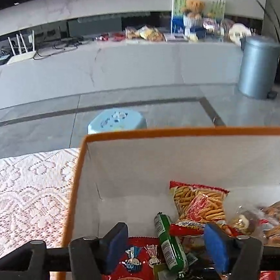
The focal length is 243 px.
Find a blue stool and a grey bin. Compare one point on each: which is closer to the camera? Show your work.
Blue stool: pixel (118, 120), depth ~ 97.8 cm
Grey bin: pixel (259, 67), depth ~ 135.3 cm
Comparison: 97.8 < 135.3
Closer to the camera: blue stool
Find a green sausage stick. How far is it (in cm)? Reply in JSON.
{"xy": [170, 244], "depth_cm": 26.0}
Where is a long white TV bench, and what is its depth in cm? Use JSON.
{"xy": [100, 63], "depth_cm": 136.9}
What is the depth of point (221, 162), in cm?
31.9
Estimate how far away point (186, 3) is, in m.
1.374
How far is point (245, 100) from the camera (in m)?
1.461
